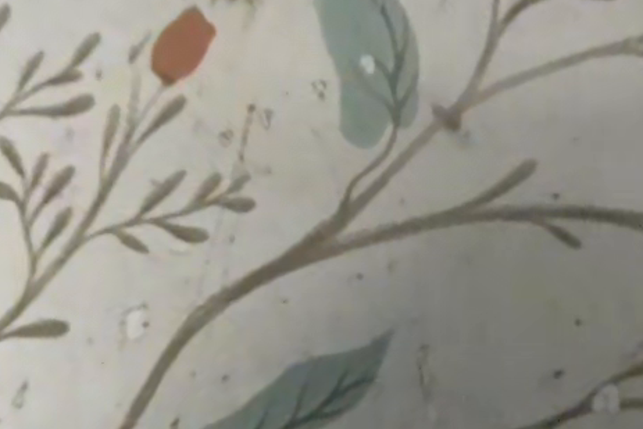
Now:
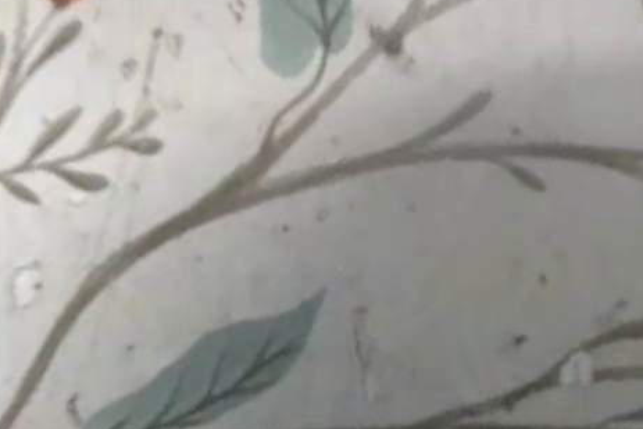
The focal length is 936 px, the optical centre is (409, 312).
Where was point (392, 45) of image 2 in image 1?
[451, 121]
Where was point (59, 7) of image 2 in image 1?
[166, 84]
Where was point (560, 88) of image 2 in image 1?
[593, 160]
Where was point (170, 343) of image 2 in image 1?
[259, 374]
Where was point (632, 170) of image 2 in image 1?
out of view
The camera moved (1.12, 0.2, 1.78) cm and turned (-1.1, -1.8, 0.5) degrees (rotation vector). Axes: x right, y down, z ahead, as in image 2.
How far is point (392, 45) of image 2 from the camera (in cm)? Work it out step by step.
In image 1: (451, 121)
Lens distortion: small, but non-square pixels can throw off triangulation
Depth by eye ~ 10.6 cm
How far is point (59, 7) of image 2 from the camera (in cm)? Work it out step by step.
In image 1: (166, 84)
Lens distortion: small, but non-square pixels can throw off triangulation
Depth by eye ~ 10.6 cm
